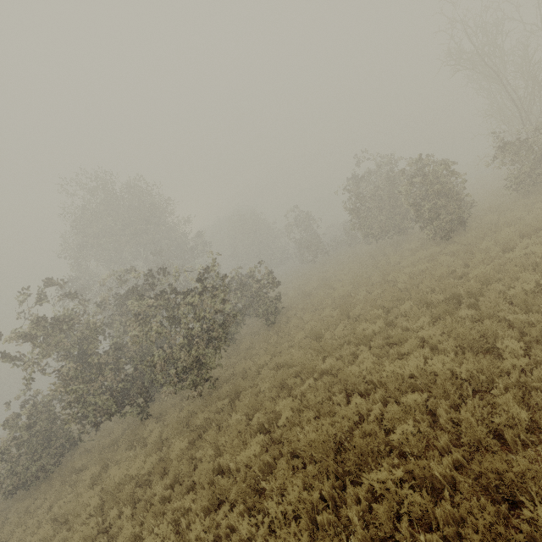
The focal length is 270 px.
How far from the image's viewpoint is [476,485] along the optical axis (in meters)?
3.90

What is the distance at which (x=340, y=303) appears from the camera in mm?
14391

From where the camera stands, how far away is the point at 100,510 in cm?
798

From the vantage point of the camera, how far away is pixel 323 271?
26.2 metres

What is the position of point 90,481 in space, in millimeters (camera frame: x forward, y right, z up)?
(9578, -6390, -7438)

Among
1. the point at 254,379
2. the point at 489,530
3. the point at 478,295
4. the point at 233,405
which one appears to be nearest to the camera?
the point at 489,530

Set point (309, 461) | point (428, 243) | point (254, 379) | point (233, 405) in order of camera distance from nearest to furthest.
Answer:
1. point (309, 461)
2. point (233, 405)
3. point (254, 379)
4. point (428, 243)

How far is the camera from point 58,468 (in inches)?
474

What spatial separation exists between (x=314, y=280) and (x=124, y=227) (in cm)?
1693

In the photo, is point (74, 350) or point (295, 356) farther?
point (74, 350)

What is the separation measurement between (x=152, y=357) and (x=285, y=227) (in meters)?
24.8

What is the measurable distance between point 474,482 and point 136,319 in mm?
11324

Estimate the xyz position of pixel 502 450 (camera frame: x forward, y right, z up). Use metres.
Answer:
(4.19, 3.58, -2.77)

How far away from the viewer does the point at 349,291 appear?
15.1m

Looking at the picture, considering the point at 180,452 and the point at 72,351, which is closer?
the point at 180,452

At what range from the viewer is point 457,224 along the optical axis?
1448 cm

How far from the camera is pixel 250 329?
60.3 ft

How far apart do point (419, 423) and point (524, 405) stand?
5.66 feet

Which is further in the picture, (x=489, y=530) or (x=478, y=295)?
(x=478, y=295)

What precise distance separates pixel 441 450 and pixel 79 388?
11532mm

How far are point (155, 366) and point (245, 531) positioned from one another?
7.16 meters

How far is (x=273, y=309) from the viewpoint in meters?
16.3

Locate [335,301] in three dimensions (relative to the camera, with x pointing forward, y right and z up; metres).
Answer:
(15.04, 3.60, -1.72)
